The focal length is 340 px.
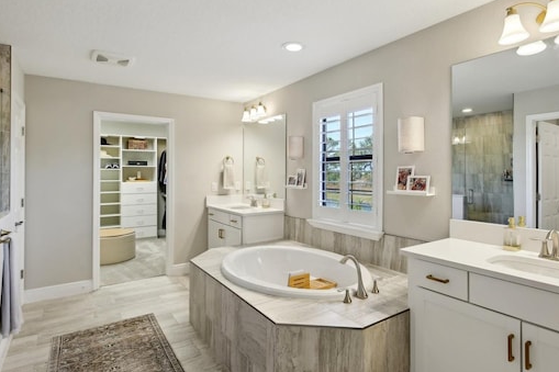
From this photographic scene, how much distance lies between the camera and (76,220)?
4068 mm

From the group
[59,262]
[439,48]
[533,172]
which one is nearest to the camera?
[533,172]

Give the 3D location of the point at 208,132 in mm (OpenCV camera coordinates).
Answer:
(-971, -749, 4801)

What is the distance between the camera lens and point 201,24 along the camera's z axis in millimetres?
2421

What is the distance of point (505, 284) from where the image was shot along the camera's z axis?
1475mm

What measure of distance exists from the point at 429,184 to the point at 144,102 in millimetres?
3581

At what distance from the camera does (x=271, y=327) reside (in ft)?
6.22

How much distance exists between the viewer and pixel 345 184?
3.18m

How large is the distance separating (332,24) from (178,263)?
3.58 metres

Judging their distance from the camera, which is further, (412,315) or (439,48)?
(439,48)

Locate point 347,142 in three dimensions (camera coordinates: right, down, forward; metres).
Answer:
(0.64, -0.41, 3.15)

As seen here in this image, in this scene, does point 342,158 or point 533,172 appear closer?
point 533,172

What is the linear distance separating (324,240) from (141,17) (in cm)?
244

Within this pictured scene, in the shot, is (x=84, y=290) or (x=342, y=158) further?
(x=84, y=290)

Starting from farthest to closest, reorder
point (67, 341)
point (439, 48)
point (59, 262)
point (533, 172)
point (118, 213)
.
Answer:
point (118, 213) → point (59, 262) → point (67, 341) → point (439, 48) → point (533, 172)

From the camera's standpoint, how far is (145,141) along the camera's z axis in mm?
6933

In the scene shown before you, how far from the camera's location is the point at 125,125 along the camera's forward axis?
270 inches

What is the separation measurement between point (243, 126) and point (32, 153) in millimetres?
2449

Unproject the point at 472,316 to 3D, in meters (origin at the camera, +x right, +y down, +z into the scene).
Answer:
(0.93, 0.63, 1.62)

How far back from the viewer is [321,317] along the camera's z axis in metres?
1.88

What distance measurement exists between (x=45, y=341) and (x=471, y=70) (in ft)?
12.5

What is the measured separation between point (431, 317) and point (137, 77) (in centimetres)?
364

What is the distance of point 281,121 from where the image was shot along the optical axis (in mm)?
4146
